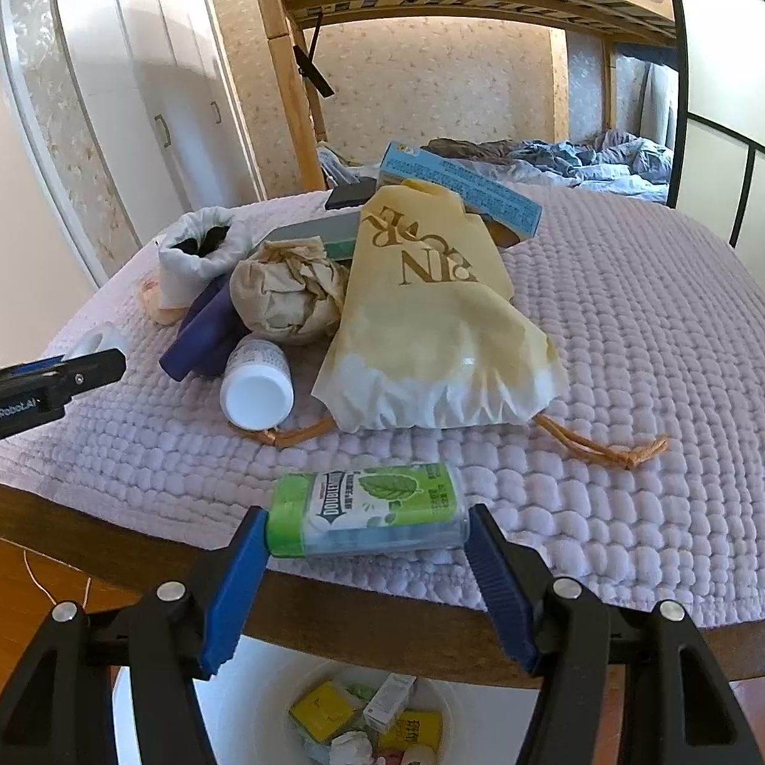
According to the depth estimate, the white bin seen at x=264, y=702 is 310 mm from the camera.
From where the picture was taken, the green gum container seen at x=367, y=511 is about 111 mm away.
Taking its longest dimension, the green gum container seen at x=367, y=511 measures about 59 mm.
